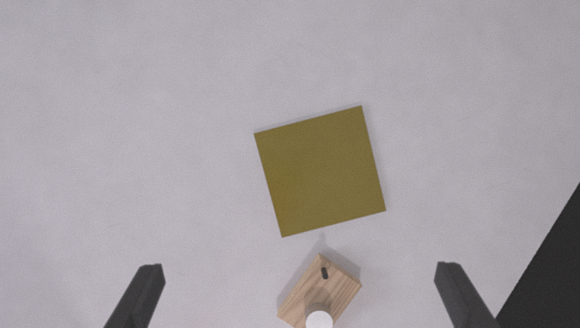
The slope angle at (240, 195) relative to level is 0°.
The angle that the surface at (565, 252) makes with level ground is 90°.
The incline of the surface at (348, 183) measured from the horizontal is 0°.
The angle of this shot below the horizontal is 83°.
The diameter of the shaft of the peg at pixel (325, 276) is 0.006 metres.
